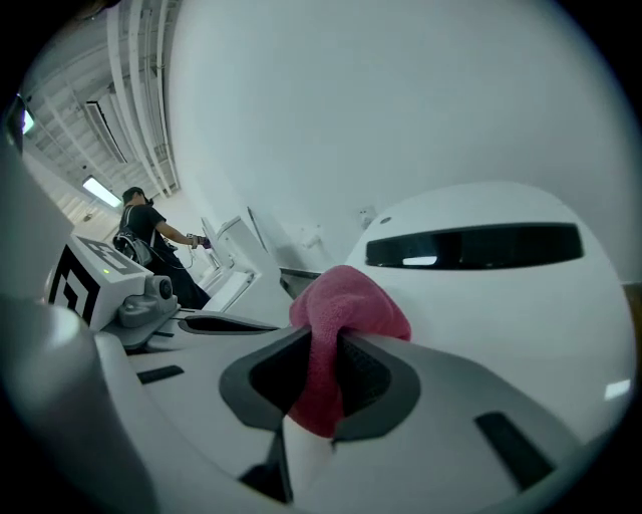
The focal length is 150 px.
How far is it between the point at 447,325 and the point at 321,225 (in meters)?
0.681

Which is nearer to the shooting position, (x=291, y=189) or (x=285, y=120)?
(x=285, y=120)

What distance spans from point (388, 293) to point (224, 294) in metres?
0.912

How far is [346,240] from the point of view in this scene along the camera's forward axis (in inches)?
27.86

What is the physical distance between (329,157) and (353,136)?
0.118 m

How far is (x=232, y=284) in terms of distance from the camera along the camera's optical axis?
82.7 centimetres

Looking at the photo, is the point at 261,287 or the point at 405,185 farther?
the point at 261,287

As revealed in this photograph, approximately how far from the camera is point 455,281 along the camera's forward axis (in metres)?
0.130

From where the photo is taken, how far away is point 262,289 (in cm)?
80.4

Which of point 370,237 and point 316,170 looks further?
point 316,170

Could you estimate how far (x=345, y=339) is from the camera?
0.278ft

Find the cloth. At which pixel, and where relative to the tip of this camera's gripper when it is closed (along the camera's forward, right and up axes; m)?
(341, 312), offset (-0.008, 0.020, 0.014)

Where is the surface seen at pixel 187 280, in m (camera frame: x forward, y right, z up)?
(1.019, -1.136, -0.215)

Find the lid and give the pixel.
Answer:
(522, 302)

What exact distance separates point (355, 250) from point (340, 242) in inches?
18.64

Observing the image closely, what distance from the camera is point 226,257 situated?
1.234 metres

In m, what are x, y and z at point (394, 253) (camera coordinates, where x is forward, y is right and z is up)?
(0.197, 0.099, 0.002)

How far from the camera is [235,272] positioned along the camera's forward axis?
96.4 centimetres

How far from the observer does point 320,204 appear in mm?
658

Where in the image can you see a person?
(141, 226)
